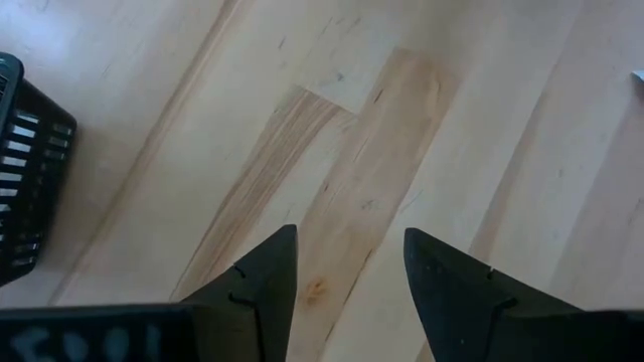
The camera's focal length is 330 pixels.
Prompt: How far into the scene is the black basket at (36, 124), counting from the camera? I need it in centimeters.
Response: Roughly 14.9 cm.

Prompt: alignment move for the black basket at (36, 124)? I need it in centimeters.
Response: Adjust 14.4 cm left and 3.0 cm up.

